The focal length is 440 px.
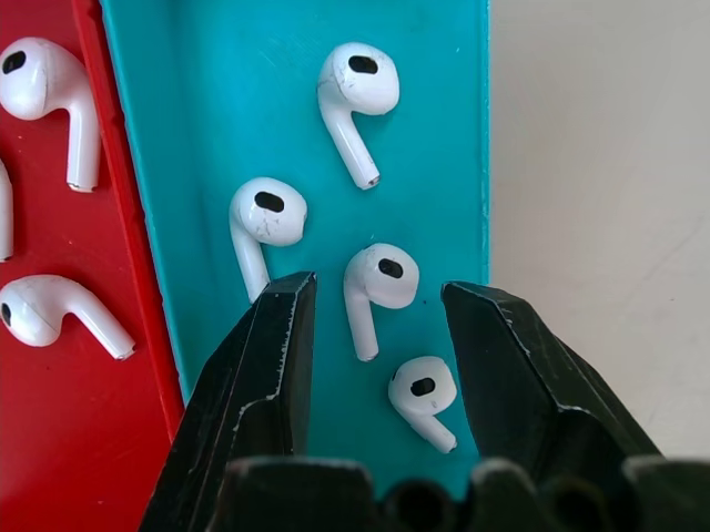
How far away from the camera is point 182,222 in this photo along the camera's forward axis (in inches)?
3.66

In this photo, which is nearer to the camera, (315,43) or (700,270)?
(315,43)

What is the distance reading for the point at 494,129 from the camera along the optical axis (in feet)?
0.366

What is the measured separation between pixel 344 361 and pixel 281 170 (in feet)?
0.177

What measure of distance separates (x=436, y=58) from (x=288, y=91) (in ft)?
0.119

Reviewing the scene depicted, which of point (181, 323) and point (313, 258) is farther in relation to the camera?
point (313, 258)

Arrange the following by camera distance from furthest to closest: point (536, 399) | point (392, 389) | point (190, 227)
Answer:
point (392, 389) > point (190, 227) > point (536, 399)

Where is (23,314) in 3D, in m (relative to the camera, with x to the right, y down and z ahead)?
(-0.076, 0.012, 0.100)

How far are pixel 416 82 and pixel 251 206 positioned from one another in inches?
1.96

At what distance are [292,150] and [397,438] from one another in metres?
0.086

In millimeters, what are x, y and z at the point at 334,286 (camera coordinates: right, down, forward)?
(-4, 6, 116)

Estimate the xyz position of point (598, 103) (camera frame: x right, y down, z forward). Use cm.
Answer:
(6.4, -4.1, 11.2)

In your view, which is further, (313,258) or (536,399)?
(313,258)

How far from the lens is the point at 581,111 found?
112 mm

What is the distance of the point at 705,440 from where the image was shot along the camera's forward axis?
0.143 meters

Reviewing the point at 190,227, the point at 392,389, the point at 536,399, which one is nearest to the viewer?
the point at 536,399

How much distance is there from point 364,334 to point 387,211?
0.107 feet

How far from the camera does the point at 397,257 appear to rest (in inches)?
4.29

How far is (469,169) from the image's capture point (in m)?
0.110

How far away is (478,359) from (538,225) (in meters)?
0.049

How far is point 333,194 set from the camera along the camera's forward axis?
111mm

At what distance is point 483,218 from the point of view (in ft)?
0.371

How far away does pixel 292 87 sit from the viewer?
0.104 m
